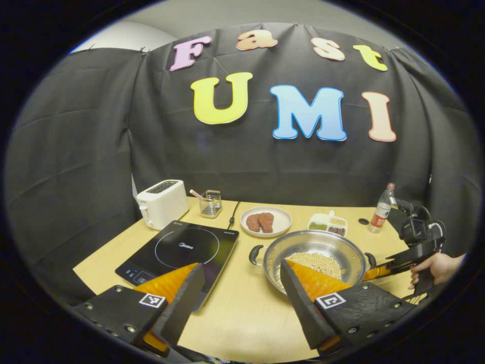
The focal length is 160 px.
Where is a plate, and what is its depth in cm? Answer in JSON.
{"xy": [282, 220], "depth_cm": 67.9}
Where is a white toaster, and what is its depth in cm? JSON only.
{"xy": [163, 203], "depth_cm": 61.0}
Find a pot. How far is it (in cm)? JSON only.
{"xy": [318, 241], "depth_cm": 47.0}
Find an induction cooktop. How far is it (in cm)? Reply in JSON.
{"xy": [188, 243], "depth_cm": 48.0}
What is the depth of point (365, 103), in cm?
58.3
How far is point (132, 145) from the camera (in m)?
0.91
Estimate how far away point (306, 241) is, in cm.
48.0
